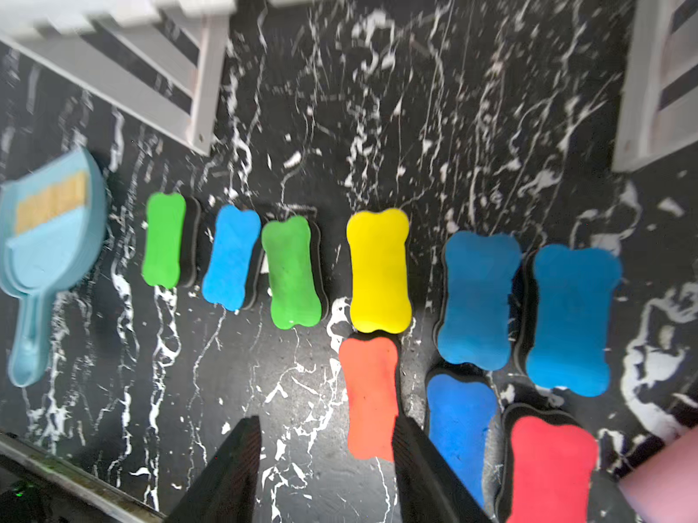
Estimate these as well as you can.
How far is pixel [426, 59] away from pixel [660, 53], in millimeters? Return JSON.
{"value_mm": 116}

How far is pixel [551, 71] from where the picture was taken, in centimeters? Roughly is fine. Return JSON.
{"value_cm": 19}

